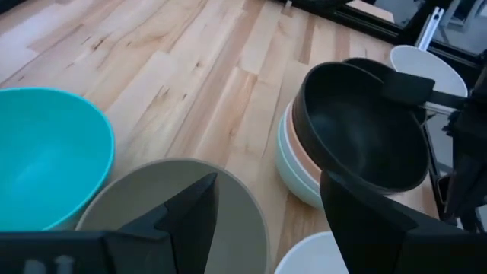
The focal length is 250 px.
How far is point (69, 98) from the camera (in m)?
0.242
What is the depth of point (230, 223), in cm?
24.2
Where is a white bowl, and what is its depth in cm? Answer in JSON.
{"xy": [313, 257], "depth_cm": 23.3}
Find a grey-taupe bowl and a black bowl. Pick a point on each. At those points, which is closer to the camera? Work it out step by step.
Grey-taupe bowl: pixel (139, 191), depth: about 22.7 cm
Black bowl: pixel (361, 136), depth: about 29.9 cm
Comparison: 22.7 < 29.9
Closer: grey-taupe bowl
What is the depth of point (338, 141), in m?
0.297
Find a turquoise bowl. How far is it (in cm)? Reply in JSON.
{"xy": [56, 136], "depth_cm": 26.0}
